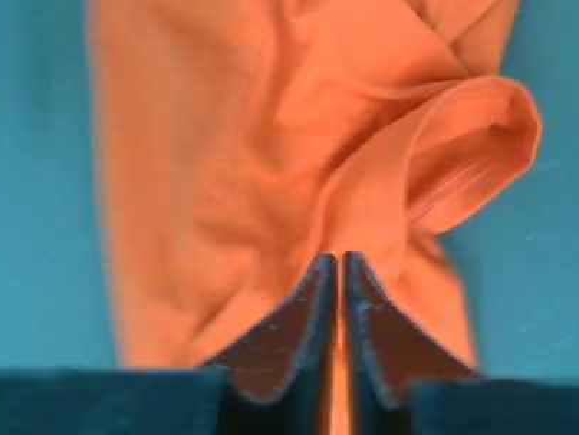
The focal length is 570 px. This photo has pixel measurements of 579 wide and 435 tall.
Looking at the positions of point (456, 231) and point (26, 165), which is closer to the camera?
point (456, 231)

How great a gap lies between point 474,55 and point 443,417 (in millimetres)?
233

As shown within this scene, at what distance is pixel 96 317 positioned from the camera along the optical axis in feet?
0.984

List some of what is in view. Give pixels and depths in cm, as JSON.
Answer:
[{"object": "curled sleeve", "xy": [476, 147], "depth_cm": 23.2}, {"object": "shirt", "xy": [253, 111], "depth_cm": 24.4}]

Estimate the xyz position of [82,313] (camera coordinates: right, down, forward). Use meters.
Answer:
(-0.104, 0.049, 0.302)

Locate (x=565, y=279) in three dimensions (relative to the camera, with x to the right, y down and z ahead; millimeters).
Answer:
(132, 30, 259)

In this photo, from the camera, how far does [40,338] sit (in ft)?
1.011

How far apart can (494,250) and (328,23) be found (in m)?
0.131

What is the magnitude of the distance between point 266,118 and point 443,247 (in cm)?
10.4

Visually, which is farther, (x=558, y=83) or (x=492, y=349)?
(x=492, y=349)

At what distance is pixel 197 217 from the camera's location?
0.260m

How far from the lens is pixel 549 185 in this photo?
0.831 ft

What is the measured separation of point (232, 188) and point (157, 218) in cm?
4.1

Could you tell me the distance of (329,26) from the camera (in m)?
0.236

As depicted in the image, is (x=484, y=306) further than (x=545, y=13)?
Yes

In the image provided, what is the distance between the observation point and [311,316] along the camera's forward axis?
0.327ft

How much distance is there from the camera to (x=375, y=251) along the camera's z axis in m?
0.243

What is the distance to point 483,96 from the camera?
0.220 metres
